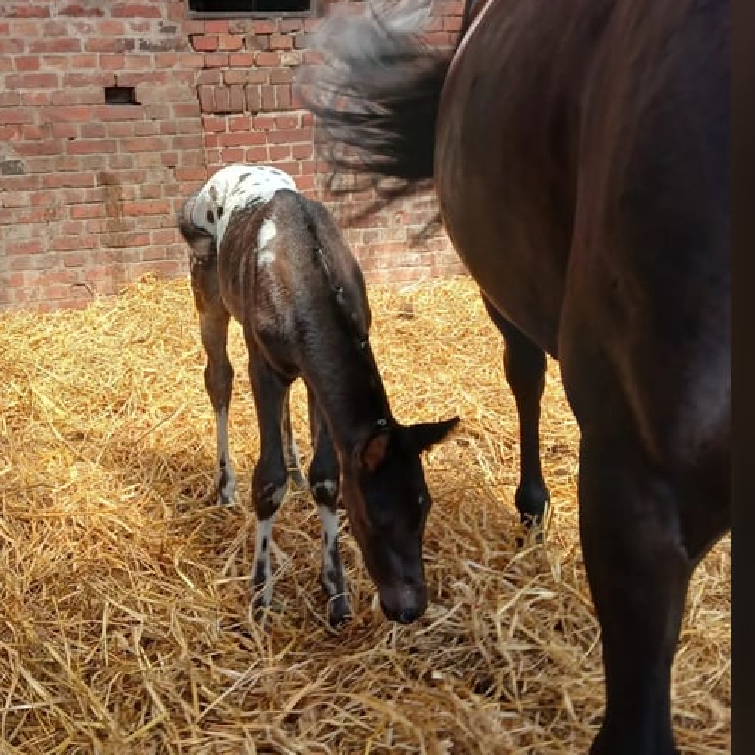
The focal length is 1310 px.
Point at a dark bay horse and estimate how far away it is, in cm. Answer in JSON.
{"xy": [338, 369], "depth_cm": 285.6}
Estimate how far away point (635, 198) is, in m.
1.771
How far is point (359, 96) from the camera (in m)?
3.182
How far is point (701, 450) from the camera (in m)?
1.737
